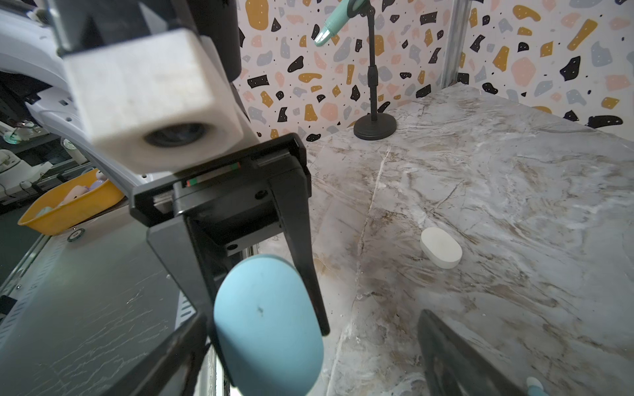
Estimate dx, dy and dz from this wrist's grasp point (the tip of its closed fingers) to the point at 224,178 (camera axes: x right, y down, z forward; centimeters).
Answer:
(-4.8, -6.0, 2.5)

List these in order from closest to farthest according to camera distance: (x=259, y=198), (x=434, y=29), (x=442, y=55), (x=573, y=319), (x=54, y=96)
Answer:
(x=259, y=198)
(x=573, y=319)
(x=54, y=96)
(x=434, y=29)
(x=442, y=55)

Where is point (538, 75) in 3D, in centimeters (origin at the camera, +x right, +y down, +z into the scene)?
(53.0, -26.5, 51.7)

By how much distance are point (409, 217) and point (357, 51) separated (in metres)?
0.47

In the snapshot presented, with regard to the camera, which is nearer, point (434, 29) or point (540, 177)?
point (540, 177)

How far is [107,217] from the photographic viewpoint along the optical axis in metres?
0.61

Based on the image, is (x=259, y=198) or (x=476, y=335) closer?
(x=259, y=198)

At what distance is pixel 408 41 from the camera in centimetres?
64.0

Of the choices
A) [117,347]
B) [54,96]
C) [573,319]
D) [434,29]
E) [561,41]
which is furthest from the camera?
[434,29]

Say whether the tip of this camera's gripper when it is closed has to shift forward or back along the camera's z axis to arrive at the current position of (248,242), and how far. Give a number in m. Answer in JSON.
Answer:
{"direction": "forward", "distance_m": 0.067}

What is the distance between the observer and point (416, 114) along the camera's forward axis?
2.039 feet

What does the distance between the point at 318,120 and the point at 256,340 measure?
2.184 ft

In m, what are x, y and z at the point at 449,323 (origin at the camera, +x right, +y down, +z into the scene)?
(0.172, 0.148, 0.276)

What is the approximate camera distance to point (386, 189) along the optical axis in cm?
45.3

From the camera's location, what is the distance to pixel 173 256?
0.11m

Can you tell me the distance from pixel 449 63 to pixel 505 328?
28.25 inches

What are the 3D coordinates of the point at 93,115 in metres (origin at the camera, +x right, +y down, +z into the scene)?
(-0.049, -0.017, 0.050)

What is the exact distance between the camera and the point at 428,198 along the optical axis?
414 mm

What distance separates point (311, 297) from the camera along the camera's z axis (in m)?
0.11

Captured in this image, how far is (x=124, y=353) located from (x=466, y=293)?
50.6 cm

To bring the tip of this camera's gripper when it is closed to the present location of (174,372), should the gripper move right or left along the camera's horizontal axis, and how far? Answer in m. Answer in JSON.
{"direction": "left", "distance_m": 0.047}

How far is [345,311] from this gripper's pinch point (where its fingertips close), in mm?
245

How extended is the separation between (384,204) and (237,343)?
1.246 feet

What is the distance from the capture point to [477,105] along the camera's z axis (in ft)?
1.93

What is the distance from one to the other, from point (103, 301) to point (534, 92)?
1029 mm

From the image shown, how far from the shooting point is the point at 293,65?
0.59 metres

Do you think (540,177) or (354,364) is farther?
(540,177)
